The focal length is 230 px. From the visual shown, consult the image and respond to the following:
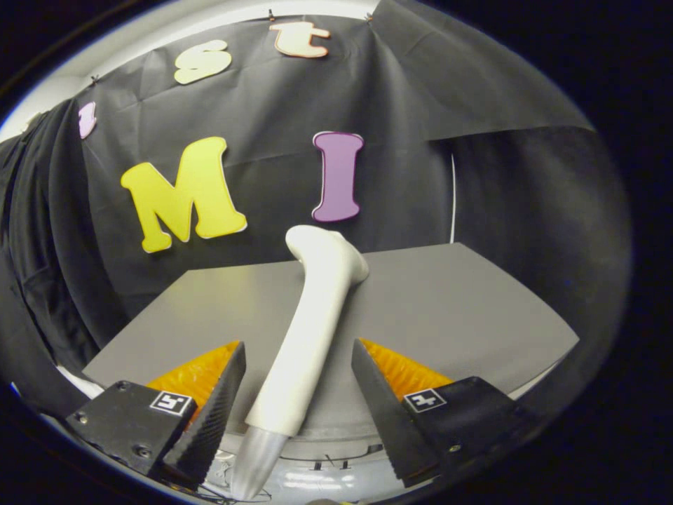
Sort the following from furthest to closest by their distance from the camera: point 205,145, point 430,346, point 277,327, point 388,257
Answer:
1. point 205,145
2. point 388,257
3. point 277,327
4. point 430,346

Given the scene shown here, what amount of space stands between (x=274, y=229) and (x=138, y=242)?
46.9 centimetres

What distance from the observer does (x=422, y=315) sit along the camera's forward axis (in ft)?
0.606

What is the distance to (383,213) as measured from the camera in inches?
24.13

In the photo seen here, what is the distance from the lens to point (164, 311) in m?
0.221

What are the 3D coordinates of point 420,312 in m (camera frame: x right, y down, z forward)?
(0.078, 0.061, 0.190)

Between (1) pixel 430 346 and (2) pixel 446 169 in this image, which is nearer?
(1) pixel 430 346

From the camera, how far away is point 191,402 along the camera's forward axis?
0.056m

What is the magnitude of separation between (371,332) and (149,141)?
0.786m

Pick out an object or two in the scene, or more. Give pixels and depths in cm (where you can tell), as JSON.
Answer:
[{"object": "grey cloth", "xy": [449, 308], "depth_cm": 18.7}, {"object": "steamer", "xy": [308, 330]}, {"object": "white table", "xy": [336, 484]}]

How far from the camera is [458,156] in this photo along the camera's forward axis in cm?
49.6

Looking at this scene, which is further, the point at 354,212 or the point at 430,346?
the point at 354,212

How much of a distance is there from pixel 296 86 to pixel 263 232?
0.503m

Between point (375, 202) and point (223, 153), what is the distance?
0.440 m

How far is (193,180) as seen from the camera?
0.501 metres

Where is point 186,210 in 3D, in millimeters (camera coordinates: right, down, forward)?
(-418, -142, 524)

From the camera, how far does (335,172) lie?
0.563 m

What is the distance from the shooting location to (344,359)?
15.0 cm
